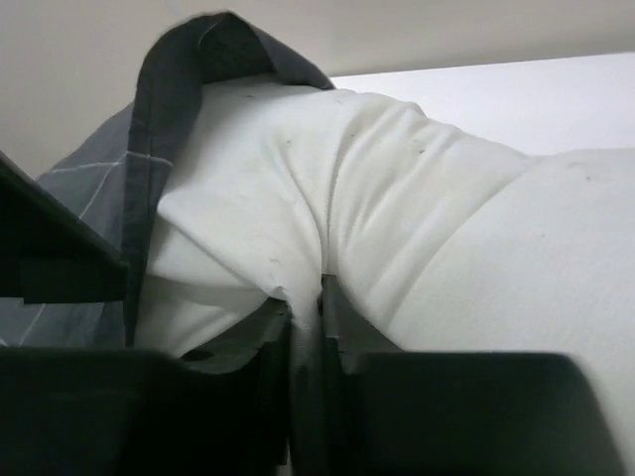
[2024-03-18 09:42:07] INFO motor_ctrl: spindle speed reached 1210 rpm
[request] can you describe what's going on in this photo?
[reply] a close-up from a gripper camera shows soft white fabric bunched up and pinched between dark jaws. there's a dark grey fabric with pale lines over on the left, and a plain pale background behind it all.
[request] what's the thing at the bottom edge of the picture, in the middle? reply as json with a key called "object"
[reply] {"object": "dark gripper jaws"}
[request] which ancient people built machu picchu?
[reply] the inca
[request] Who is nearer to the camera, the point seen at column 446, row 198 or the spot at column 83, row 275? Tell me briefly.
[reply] The spot at column 83, row 275, it seems.
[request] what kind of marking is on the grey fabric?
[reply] it has thin pale lines running across it.
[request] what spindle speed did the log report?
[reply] 1210 rpm
